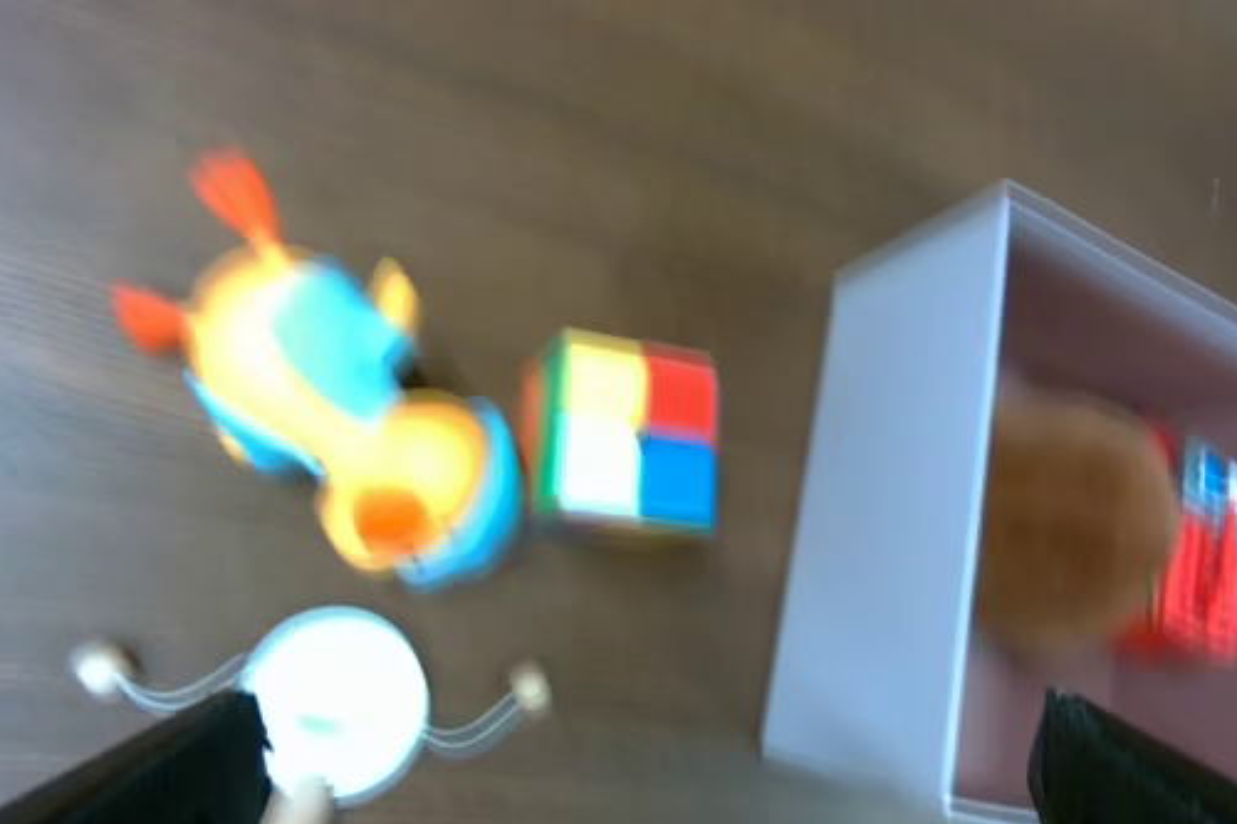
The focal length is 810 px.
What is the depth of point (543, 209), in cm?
29.3
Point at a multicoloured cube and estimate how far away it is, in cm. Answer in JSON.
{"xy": [619, 394], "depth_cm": 23.9}
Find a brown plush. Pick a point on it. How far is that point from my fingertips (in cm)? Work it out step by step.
Where the fingertips would meet: at (643, 731), depth ~ 9.5 cm
Brown plush: at (1082, 498), depth ~ 27.2 cm
Forward = object depth - fingertip depth = 27.2 - 9.5 = 17.7 cm
Right of the fingertips ~ 14.8 cm
Down from the fingertips ~ -1.6 cm
Distance = sqrt(forward**2 + right**2 + down**2) = sqrt(17.7**2 + 14.8**2 + (-1.6)**2) = 23.1 cm
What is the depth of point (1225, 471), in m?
0.327
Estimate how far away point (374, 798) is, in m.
0.239
